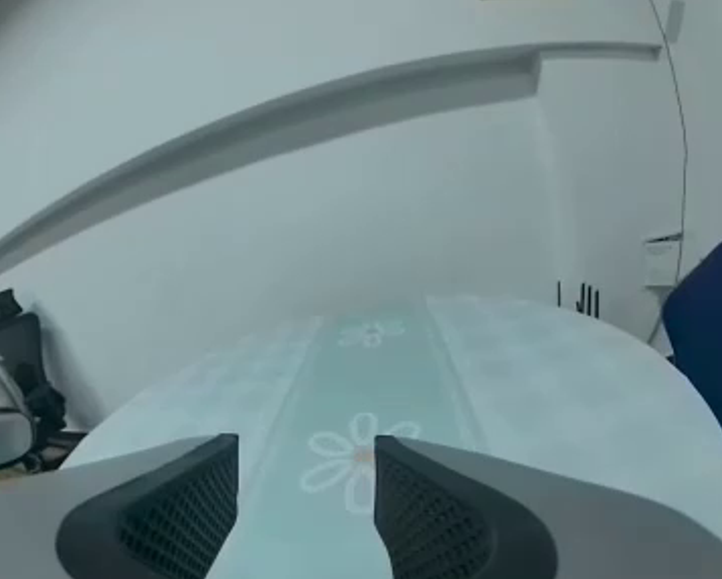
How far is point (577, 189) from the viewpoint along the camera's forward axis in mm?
1015

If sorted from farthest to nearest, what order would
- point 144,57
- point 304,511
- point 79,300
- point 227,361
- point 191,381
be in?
1. point 79,300
2. point 144,57
3. point 227,361
4. point 191,381
5. point 304,511

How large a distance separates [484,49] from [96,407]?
2584mm

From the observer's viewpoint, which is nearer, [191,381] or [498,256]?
[191,381]

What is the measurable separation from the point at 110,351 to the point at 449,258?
1715 mm

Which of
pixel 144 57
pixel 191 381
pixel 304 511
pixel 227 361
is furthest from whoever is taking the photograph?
pixel 144 57

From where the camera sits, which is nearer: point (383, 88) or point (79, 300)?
point (383, 88)

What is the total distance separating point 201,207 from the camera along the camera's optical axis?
3.616 ft

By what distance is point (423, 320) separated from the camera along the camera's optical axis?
699 millimetres

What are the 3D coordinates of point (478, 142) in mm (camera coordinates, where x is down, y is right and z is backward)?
(-536, 446, -1057)

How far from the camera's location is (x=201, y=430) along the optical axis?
43.1 centimetres

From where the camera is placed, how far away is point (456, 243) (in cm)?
115.0

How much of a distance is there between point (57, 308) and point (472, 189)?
7.084 ft

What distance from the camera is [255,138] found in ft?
3.42

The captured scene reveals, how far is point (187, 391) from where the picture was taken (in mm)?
573

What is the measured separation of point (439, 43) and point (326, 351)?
999mm

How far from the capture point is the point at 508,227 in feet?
3.72

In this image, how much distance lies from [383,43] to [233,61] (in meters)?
0.50

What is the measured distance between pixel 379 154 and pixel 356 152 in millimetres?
81

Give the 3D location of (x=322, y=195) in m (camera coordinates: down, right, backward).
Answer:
(-0.351, -0.138, -1.101)

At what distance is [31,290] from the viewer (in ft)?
3.88

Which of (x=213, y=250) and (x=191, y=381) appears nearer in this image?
(x=191, y=381)

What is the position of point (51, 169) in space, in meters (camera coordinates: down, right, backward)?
(-0.543, -1.343, -0.882)
